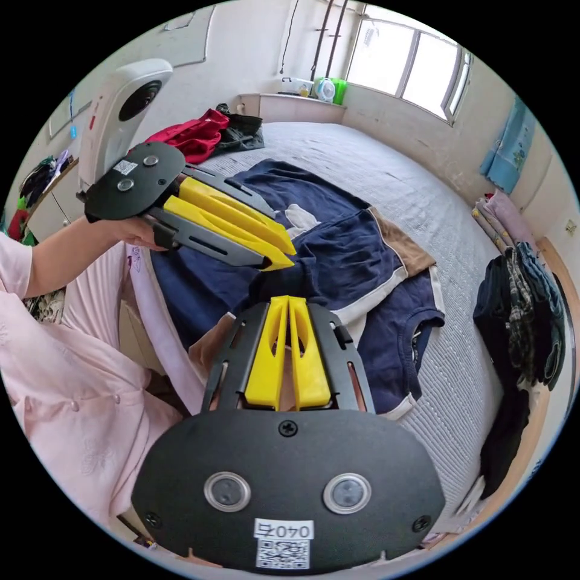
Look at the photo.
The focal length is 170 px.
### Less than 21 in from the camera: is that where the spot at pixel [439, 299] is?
Yes

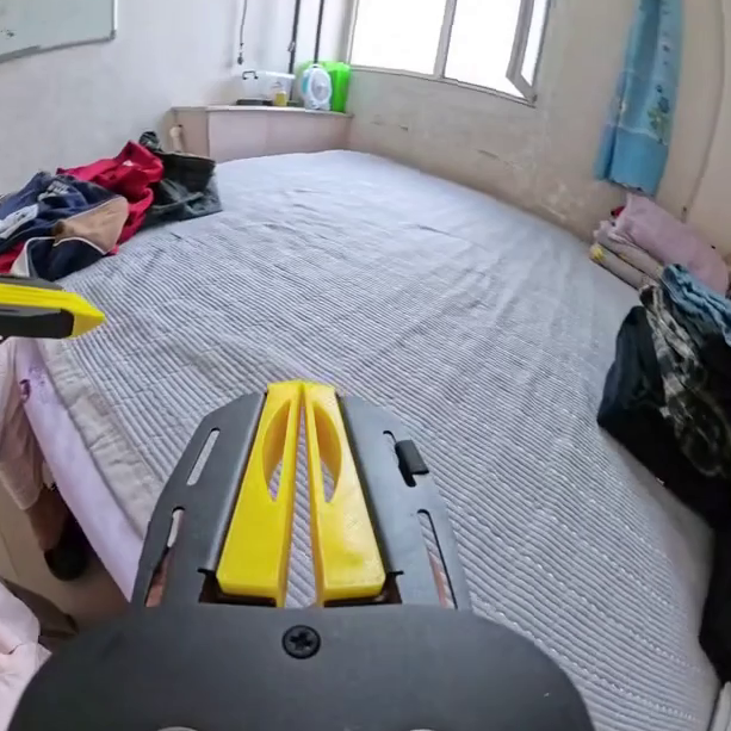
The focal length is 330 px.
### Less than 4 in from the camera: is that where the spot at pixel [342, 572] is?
Yes

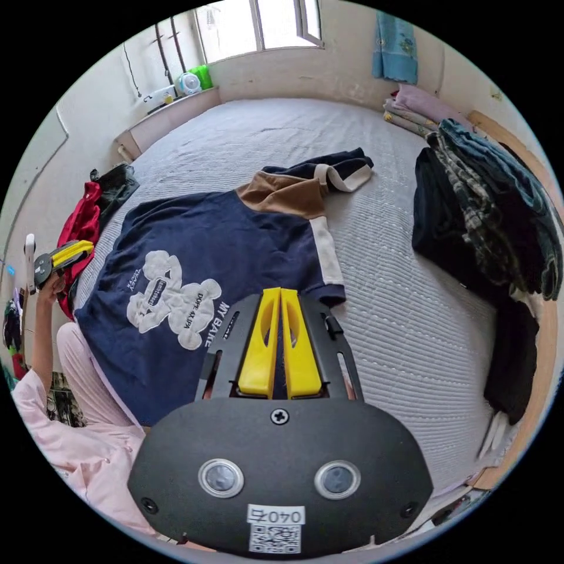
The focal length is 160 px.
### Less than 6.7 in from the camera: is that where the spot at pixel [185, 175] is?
No

